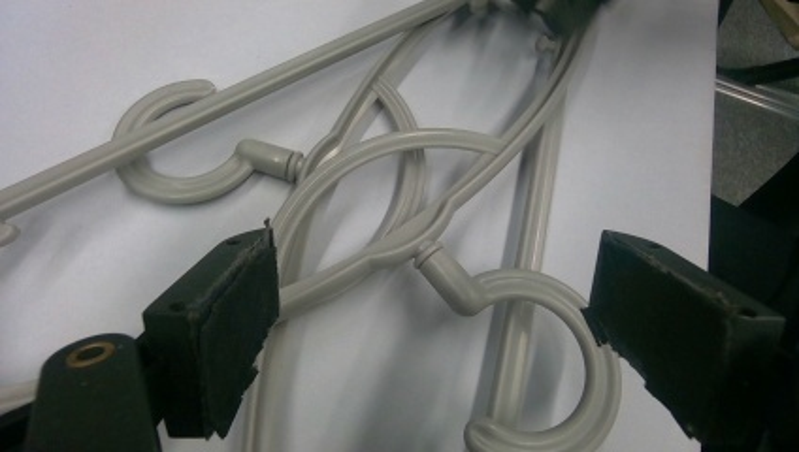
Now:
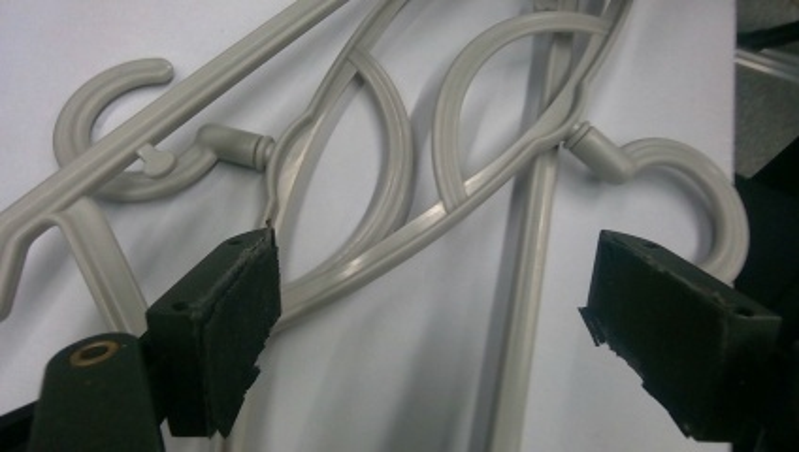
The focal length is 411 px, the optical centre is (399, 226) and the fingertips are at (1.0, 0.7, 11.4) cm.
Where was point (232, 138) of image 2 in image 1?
[267, 152]
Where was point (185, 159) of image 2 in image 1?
[224, 168]
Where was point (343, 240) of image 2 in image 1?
[362, 246]
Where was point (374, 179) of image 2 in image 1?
[391, 192]
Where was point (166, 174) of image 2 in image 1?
[206, 181]
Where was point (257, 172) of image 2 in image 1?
[288, 183]
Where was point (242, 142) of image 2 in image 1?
[276, 156]
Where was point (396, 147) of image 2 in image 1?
[411, 165]
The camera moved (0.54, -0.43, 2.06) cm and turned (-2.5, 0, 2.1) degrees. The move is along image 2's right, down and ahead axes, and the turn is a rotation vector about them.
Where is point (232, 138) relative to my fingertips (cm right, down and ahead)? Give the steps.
Match in image 1: (267, 152)
Lens distortion: small
Without the rotation = (267, 152) rotated by (2.5, 0, -2.1) degrees = (263, 138)
Disparity in x = 263 - 232 = 31 px
Pixels from centre = 263 - 399 = -136 px
Depth = (focal length * move right - pixels from centre * move ahead) / disparity = (411 * 0.54 - (-136) * 2.06) / 31 = (221.94 - (-280.16)) / 31 = 502.1 / 31 = 16.2 cm
Right of the camera = (x - centre x) * depth / focal length = (232 - 399) * 16.2 / 411 = -6.6 cm
Down from the camera = (y - centre y) * depth / focal length = (138 - 226) * 16.2 / 411 = -3.5 cm
From the fingertips = (right, down, depth) - fingertips = (-6.6, -3.5, 16.2) - (1.0, 0.7, 11.4) = (-7.6, -4.2, 4.8) cm
Would closing now pinch that exact spot? no
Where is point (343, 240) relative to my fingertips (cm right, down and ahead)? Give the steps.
Match in image 1: (362, 246)
Lens distortion: small
Without the rotation = (362, 246) rotated by (2.5, 0, -2.1) degrees = (362, 229)
Disparity in x = 362 - 343 = 19 px
Pixels from centre = 362 - 399 = -37 px
Depth = (focal length * move right - pixels from centre * move ahead) / disparity = (411 * 0.54 - (-37) * 2.06) / 19 = (221.94 - (-76.22)) / 19 = 298.16 / 19 = 15.7 cm
Right of the camera = (x - centre x) * depth / focal length = (343 - 399) * 15.7 / 411 = -2.1 cm
Down from the camera = (y - centre y) * depth / focal length = (240 - 226) * 15.7 / 411 = 0.5 cm
From the fingertips = (right, down, depth) - fingertips = (-2.1, 0.5, 15.7) - (1.0, 0.7, 11.4) = (-3.1, -0.2, 4.3) cm
Would closing now pinch that exact spot? no
